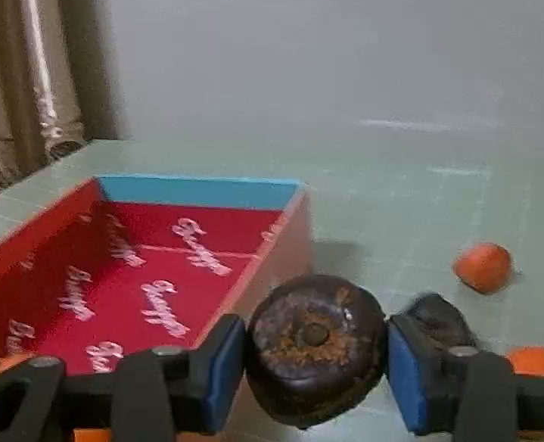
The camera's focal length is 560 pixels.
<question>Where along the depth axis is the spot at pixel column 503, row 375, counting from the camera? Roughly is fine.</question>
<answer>8 cm.</answer>
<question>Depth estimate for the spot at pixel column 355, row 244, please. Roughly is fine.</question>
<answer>40 cm.</answer>
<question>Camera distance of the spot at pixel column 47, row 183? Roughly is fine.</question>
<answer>59 cm.</answer>
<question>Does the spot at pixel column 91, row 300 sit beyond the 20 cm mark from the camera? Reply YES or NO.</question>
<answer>YES.</answer>
